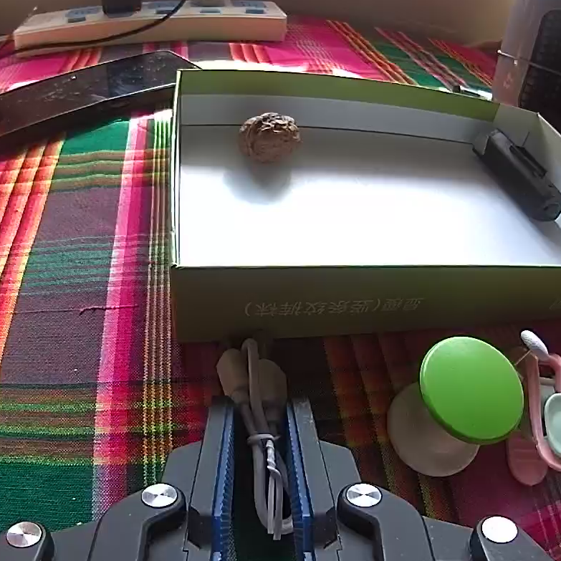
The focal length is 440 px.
<question>Let's figure out how wide the walnut seen at (x=271, y=135) is. Measure in inches. Just the number.</question>
<answer>1.2</answer>
<question>Can you estimate how far the power strip seen at (x=235, y=19) is from the shallow green-and-white box seen at (x=382, y=226), in inches? Just the number.</question>
<answer>10.8</answer>
